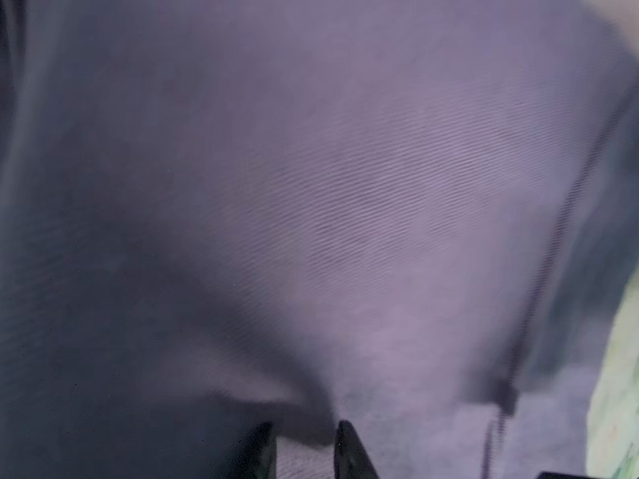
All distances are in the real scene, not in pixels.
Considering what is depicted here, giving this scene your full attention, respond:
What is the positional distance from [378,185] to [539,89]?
0.074m

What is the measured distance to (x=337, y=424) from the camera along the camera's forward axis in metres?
0.120

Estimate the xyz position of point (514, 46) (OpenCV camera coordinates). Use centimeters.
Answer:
(6.1, -5.7, 10.6)

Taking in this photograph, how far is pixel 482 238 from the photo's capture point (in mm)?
112

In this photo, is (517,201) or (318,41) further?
(517,201)

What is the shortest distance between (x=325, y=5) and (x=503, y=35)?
0.062m

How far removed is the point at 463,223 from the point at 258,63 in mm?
74

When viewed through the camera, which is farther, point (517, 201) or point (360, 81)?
point (517, 201)

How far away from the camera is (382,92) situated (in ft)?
0.274

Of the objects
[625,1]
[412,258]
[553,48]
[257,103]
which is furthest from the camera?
[625,1]

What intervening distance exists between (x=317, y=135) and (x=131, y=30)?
0.044 metres

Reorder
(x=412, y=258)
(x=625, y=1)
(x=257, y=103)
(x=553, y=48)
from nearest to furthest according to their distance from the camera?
(x=257, y=103), (x=412, y=258), (x=553, y=48), (x=625, y=1)

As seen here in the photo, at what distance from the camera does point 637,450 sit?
0.501 metres

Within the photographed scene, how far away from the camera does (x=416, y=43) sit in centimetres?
8.5

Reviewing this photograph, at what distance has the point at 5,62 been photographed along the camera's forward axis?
0.228 feet

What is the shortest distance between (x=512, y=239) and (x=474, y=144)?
0.039 meters

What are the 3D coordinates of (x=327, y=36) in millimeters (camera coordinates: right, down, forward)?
(2, -44, 76)

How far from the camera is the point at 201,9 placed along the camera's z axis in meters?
0.067

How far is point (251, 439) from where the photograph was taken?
107 millimetres

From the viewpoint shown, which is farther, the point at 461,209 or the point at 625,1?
the point at 625,1

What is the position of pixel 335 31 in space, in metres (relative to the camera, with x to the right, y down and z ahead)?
(0.004, -0.045, 0.076)

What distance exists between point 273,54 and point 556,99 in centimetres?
10.8

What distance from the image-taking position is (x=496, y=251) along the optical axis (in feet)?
0.384
